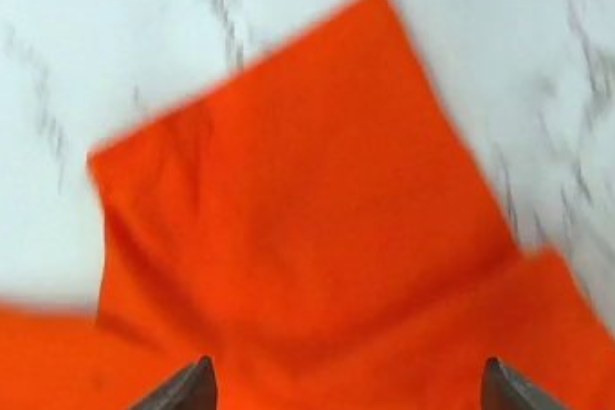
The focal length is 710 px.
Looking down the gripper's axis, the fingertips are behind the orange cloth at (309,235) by 4.8 in.
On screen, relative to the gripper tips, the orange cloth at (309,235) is higher.
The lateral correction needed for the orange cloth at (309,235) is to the left.
